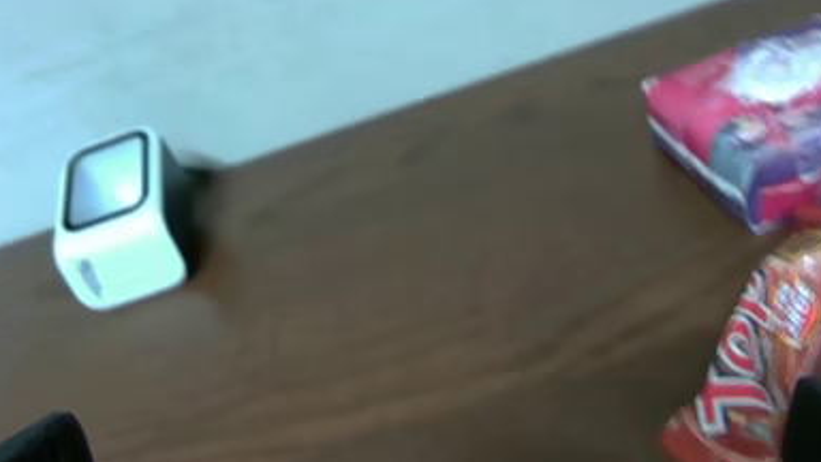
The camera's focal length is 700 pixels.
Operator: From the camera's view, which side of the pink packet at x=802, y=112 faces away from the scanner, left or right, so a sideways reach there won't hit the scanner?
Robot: Right.
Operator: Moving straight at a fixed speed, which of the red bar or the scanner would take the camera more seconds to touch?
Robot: The scanner.
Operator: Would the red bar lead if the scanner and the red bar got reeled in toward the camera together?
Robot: Yes.
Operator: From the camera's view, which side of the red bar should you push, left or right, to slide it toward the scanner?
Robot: Right.
